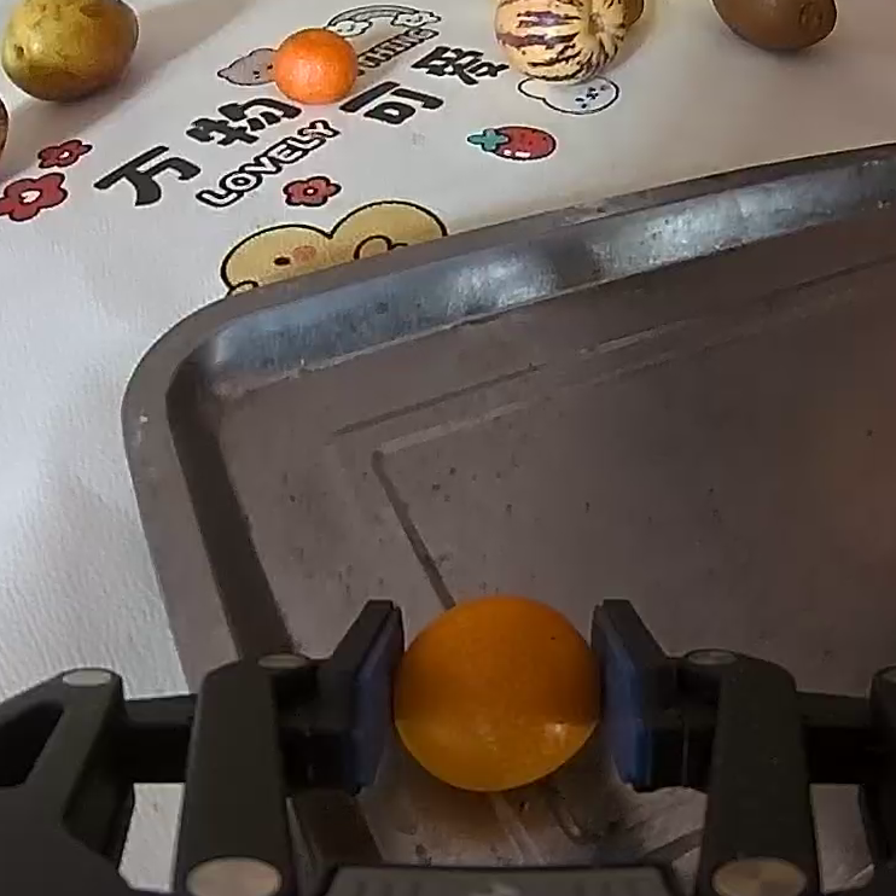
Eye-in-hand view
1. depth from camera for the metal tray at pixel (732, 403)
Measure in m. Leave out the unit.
0.228
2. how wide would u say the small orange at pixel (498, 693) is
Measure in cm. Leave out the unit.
3.3
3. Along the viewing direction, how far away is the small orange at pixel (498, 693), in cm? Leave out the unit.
13.1
